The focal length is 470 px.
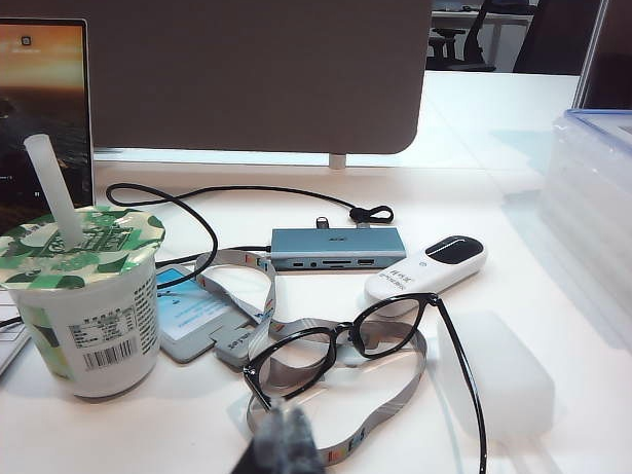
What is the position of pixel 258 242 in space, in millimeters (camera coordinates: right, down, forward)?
(-56, 5, 456)

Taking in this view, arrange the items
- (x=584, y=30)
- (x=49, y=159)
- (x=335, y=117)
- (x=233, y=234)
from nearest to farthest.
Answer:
1. (x=49, y=159)
2. (x=233, y=234)
3. (x=335, y=117)
4. (x=584, y=30)

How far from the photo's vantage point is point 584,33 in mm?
1978

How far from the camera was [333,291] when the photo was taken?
1.260 ft

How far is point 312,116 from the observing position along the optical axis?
592mm

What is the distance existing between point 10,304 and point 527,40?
7.916 feet

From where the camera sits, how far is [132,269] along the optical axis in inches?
9.59

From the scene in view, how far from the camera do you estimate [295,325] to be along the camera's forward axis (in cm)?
32.7

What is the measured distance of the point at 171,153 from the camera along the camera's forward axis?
2.178 ft

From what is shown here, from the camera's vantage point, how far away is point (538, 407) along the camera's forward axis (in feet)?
0.87

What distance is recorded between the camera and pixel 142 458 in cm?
25.4

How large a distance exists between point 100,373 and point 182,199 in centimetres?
29.0

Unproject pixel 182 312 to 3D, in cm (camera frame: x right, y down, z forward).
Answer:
(-9.9, 5.6, 35.1)

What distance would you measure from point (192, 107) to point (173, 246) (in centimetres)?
22.0

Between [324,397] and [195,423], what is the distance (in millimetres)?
76

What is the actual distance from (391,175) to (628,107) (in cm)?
28.6

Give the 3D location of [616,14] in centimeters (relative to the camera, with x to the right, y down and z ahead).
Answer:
(33.7, -25.0, 51.5)

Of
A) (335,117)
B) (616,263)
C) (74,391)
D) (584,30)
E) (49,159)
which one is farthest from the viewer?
(584,30)

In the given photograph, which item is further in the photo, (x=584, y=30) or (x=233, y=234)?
(x=584, y=30)

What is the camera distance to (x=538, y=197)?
1.826 ft

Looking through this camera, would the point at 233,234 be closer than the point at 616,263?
No

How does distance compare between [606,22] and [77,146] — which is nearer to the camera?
[77,146]

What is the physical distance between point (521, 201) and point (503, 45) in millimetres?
3844
